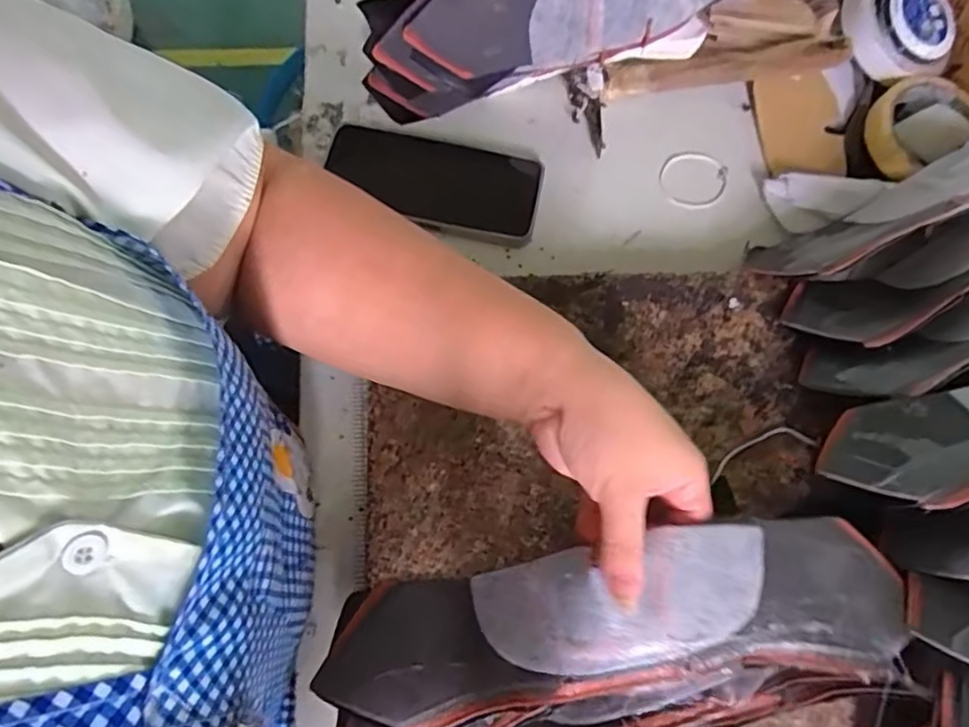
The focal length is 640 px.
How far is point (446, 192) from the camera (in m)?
0.477
